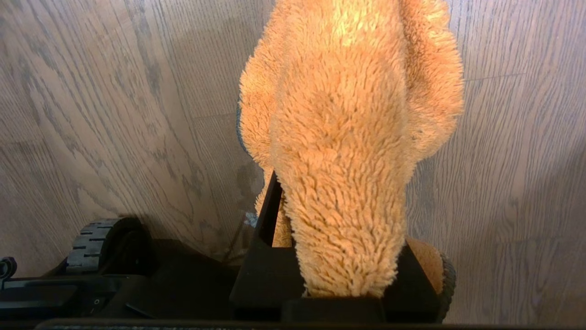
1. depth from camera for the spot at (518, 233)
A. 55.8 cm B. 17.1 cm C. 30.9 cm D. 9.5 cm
A.
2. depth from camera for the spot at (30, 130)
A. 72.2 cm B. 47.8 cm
B.
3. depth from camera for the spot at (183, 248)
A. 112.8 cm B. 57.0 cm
B.
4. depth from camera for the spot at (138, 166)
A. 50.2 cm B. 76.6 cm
A.
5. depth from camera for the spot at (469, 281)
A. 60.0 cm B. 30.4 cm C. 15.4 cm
A.
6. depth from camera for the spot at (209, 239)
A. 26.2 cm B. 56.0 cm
B.
